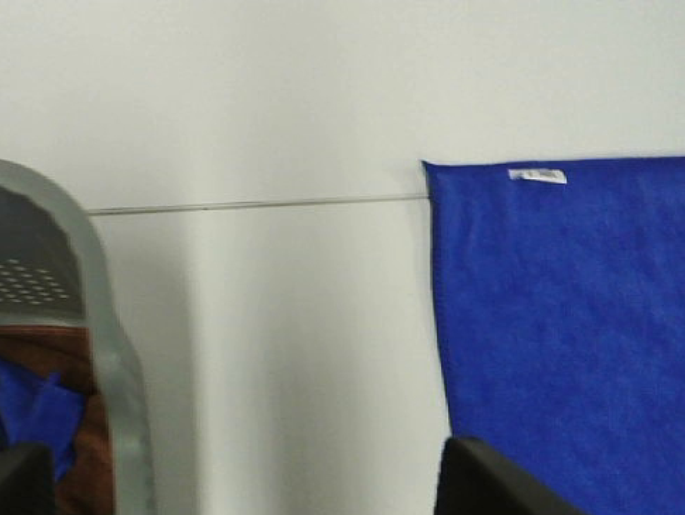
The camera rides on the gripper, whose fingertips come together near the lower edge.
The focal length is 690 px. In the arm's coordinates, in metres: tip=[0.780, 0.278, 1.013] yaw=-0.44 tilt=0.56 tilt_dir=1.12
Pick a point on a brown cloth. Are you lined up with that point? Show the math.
Brown cloth: at (47, 352)
Spot straight below the gripper: (228, 460)
Offset right in the picture ≈ -0.103 m
Offset up in the picture ≈ 0.059 m
Picture right, in the arm's axes = (cos(yaw), sin(yaw)) = (cos(-0.44), sin(-0.44)) = (0.905, -0.426)
Picture up, in the arm's axes = (-sin(yaw), cos(yaw)) = (0.426, 0.905)
Move = offset right × picture right + offset up × picture up = -0.103 × (0.905, -0.426) + 0.059 × (0.426, 0.905) = (-0.068, 0.097) m
Goal = tip + move = (0.780, 0.278) + (-0.068, 0.097) = (0.712, 0.375) m
Distance to move = √((-0.068)² + 0.097²) = 0.118 m
Lined up (within 0.02 m)? 0.118 ≥ 0.02, so no
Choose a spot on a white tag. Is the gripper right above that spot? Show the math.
White tag: at (530, 175)
Spot straight below the gripper: (228, 460)
Offset right in the picture ≈ 0.189 m
Offset up in the picture ≈ 0.180 m
Picture right, in the arm's axes = (cos(yaw), sin(yaw)) = (cos(-0.44), sin(-0.44)) = (0.905, -0.426)
Picture up, in the arm's axes = (-sin(yaw), cos(yaw)) = (0.426, 0.905)
Move = offset right × picture right + offset up × picture up = 0.189 × (0.905, -0.426) + 0.180 × (0.426, 0.905) = (0.248, 0.082) m
Goal = tip + move = (0.780, 0.278) + (0.248, 0.082) = (1.028, 0.360) m
Distance to move = √(0.248² + 0.082²) = 0.261 m
Lined up (within 0.02 m)? 0.261 ≥ 0.02, so no
